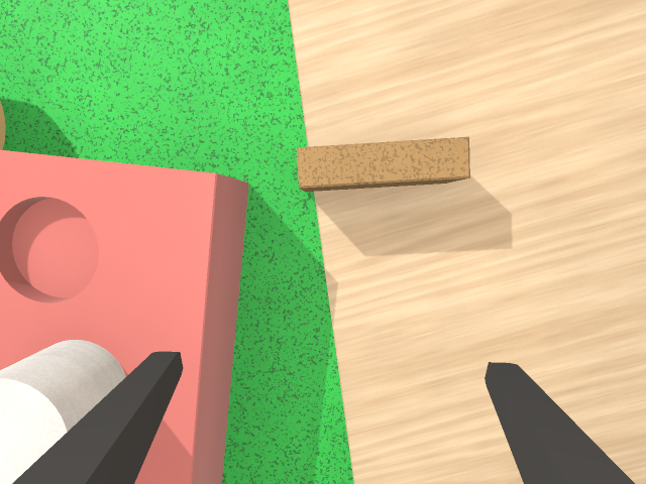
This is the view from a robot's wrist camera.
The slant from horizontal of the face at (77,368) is 90 degrees.
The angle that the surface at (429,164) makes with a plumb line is 90 degrees.
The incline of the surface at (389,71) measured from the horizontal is 0 degrees.
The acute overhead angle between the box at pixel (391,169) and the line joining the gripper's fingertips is 4 degrees.
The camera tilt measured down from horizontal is 85 degrees.
